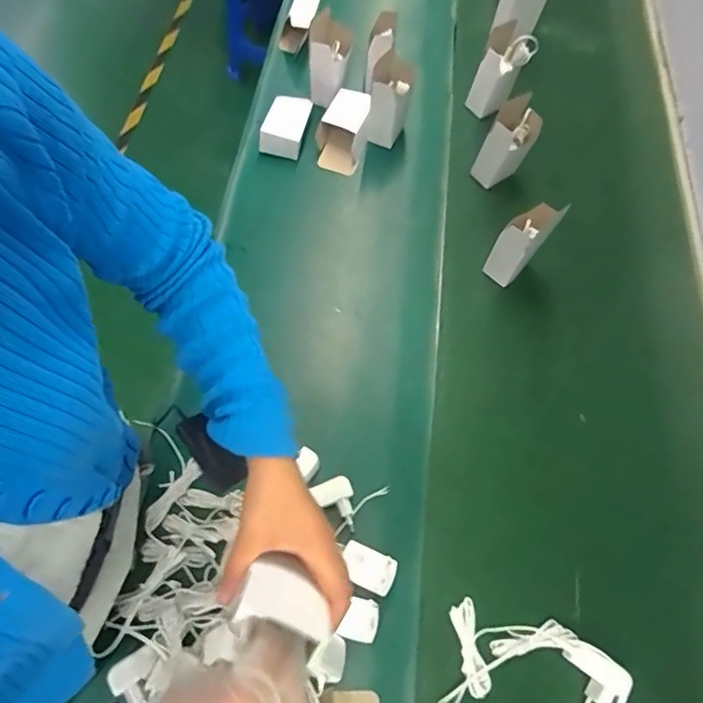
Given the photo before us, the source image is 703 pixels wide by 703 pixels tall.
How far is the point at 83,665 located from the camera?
1.511 ft

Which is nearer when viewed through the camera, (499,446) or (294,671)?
(294,671)

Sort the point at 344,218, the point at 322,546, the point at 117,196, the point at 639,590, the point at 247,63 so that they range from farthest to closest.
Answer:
1. the point at 247,63
2. the point at 344,218
3. the point at 639,590
4. the point at 322,546
5. the point at 117,196

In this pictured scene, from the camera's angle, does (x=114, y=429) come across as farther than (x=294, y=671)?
Yes

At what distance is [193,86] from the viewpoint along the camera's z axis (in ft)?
7.123

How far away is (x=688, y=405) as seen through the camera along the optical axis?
2.274 ft

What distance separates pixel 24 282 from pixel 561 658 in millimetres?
642

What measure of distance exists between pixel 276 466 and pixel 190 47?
7.426 feet

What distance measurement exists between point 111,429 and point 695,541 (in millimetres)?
705

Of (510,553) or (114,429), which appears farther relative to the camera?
(510,553)

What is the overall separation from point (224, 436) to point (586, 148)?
104.2 centimetres

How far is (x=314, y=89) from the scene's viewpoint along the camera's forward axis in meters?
0.902

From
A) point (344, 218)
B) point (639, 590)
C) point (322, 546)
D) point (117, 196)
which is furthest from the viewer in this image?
point (344, 218)

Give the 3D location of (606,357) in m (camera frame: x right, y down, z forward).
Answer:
(0.368, 0.009, 0.757)

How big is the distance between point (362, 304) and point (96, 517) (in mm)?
448

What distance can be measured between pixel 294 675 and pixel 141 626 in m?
0.298

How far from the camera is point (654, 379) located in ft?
2.365

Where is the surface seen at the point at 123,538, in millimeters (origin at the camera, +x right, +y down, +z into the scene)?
(-229, 188, 526)

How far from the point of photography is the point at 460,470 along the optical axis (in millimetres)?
795

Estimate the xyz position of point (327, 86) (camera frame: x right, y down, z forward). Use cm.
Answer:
(-4.2, -45.2, 88.5)

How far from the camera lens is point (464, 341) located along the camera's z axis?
0.845 meters

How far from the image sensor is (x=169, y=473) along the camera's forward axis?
24.98 inches

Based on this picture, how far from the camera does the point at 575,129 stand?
1122 millimetres
